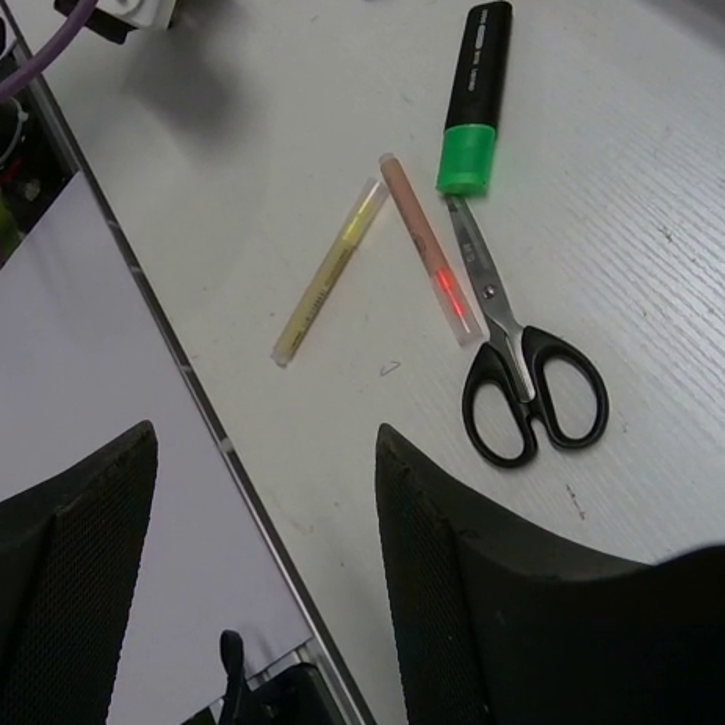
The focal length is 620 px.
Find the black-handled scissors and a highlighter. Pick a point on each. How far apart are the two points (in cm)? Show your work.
Black-handled scissors: at (497, 365), depth: about 29.6 cm
Highlighter: at (475, 99), depth: about 31.6 cm
Gap in the image plane: about 13.8 cm
Depth gap = 31.6 - 29.6 = 2.0 cm
Distance = sqrt(gap in the image plane^2 + depth gap^2) = sqrt(13.8^2 + 2.0^2) = 13.9 cm
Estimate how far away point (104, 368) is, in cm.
45.2
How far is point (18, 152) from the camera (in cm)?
54.2
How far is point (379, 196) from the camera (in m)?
0.347
